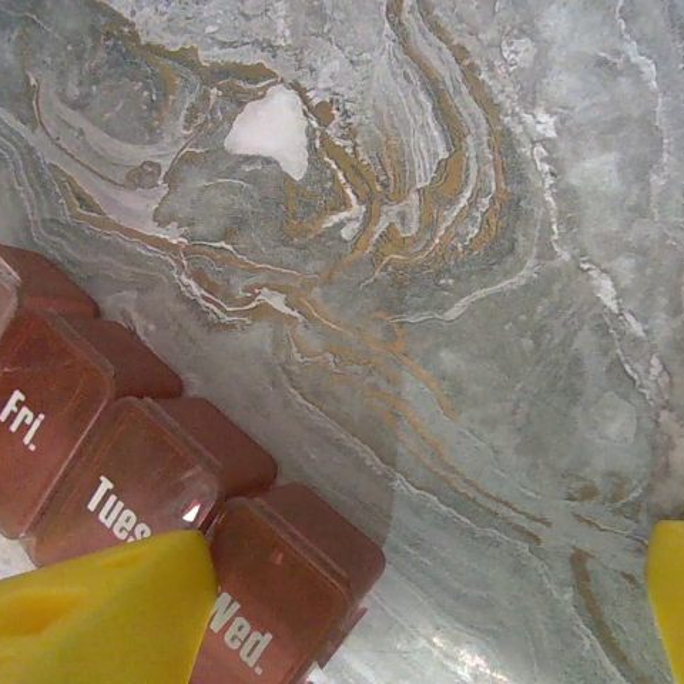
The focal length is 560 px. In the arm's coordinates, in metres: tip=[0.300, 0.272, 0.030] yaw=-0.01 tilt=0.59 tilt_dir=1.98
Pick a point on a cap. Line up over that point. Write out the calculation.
Cap: pixel (295, 569)
Going straight down, the gripper lands at: (447, 532)
Error right in the picture ≈ -0.022 m
Error up in the picture ≈ -0.002 m
Picture right, in the arm's axes = (cos(yaw), sin(yaw)) = (cos(-0.01), sin(-0.01)) = (1.000, -0.010)
Picture up, in the arm's axes = (-sin(yaw), cos(yaw)) = (0.010, 1.000)
Move = error right * picture right + error up * picture up = -0.022 * (1.000, -0.010) + (-0.002) * (0.010, 1.000) = (-0.022, -0.002) m
Target = tip + move = (0.300, 0.272) + (-0.022, -0.002) = (0.278, 0.270) m
Distance to move = sqrt((-0.022)^2 + (-0.002)^2) = 0.022 m
Lined up before moving (within 0.02 m)? 0.022 >= 0.02, so no
